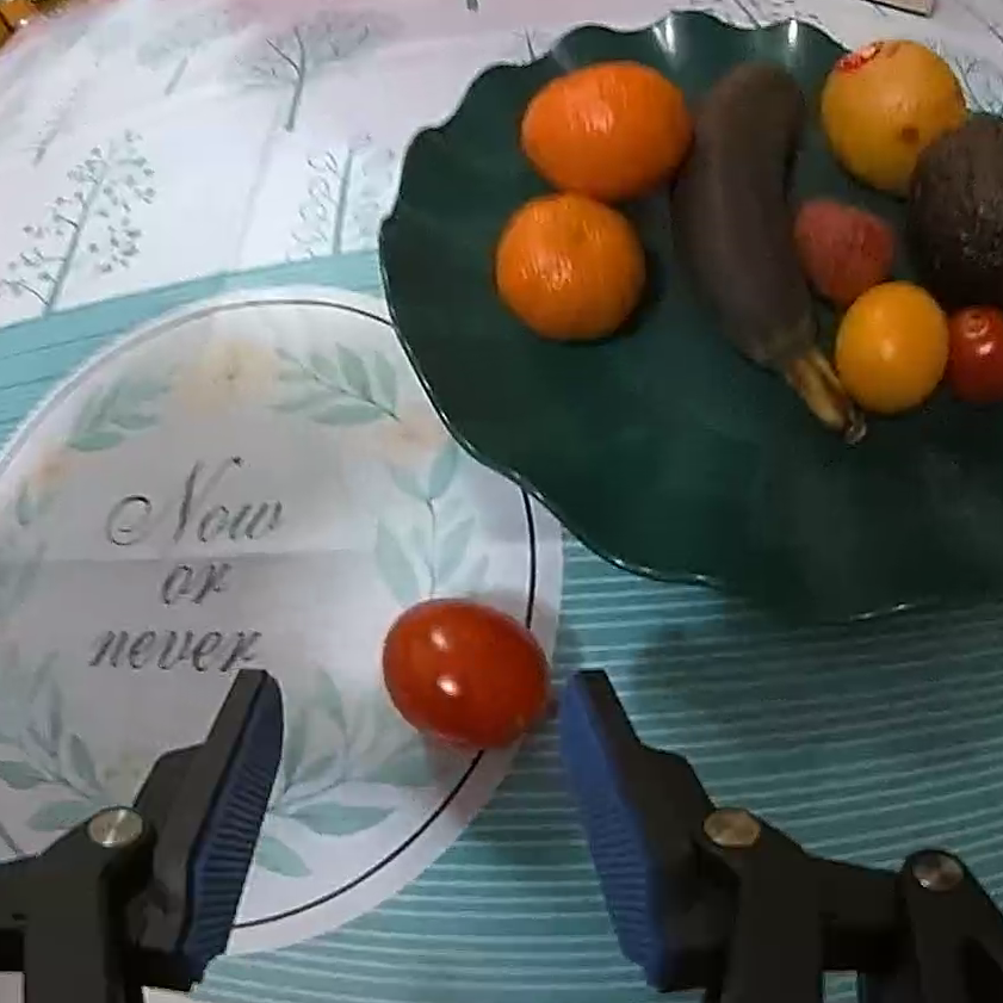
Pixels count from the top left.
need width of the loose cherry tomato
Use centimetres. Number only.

3.4

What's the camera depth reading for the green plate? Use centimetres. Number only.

15.8

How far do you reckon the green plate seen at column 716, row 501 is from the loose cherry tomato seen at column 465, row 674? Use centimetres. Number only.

7.1

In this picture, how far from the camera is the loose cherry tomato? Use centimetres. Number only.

13.9

